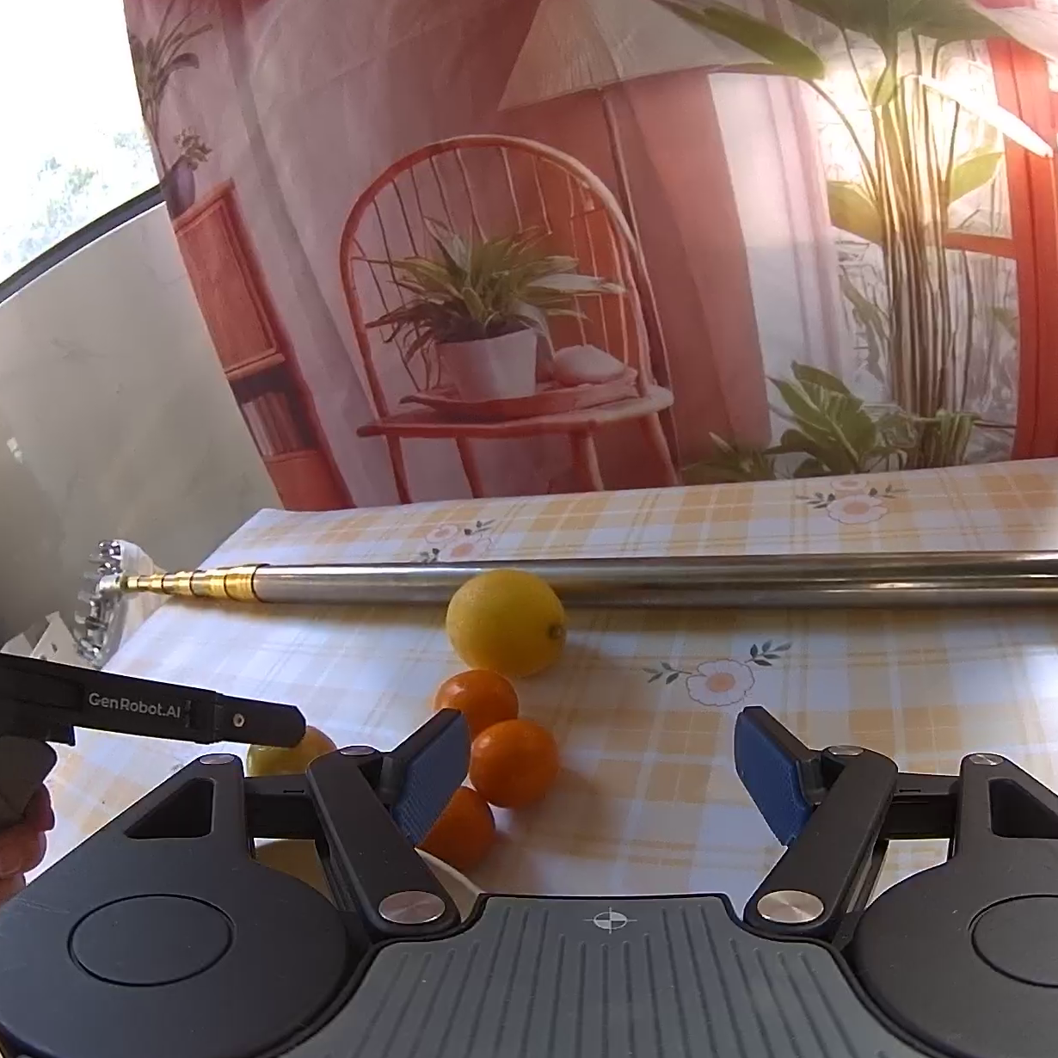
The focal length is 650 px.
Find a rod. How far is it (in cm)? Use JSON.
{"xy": [1002, 575], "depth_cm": 26.9}
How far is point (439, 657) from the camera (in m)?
0.353
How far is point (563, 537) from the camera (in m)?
0.435
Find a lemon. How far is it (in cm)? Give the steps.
Pixel: (505, 621)
Edge pixels: (448, 605), (564, 637)
Size in pixels = √((564 − 448)² + (637 − 605)²) = 120 px
Actual size ≈ 6.0 cm
Distance = focal length × actual size / size in pixels = 650 × 6.0 / 120 = 32.5 cm
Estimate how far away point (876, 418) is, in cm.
64.0
